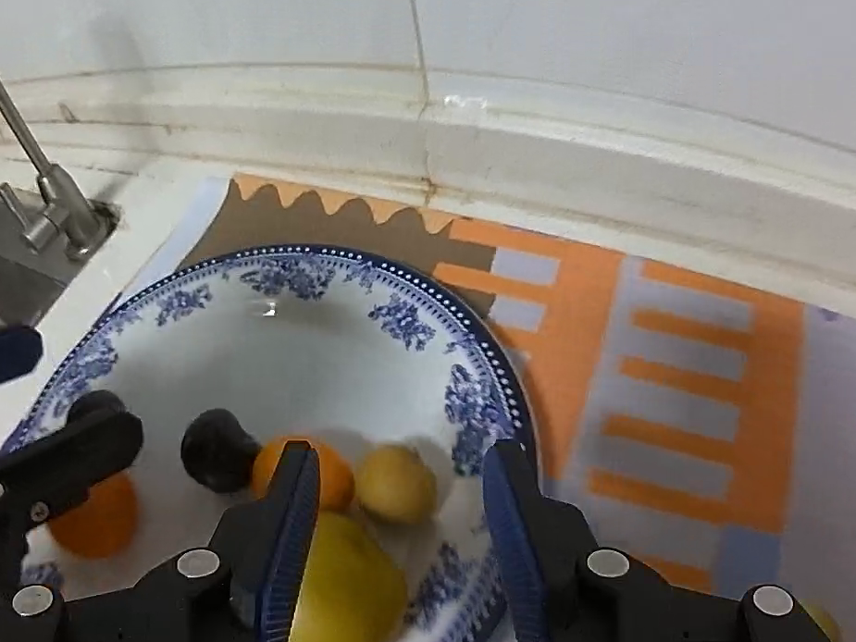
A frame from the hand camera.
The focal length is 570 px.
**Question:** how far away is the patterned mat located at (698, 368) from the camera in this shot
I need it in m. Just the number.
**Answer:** 0.200

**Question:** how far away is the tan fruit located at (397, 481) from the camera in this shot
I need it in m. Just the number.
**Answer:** 0.169

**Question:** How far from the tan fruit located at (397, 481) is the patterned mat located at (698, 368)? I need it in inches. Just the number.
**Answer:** 4.9

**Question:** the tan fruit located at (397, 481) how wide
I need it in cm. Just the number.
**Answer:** 2.6

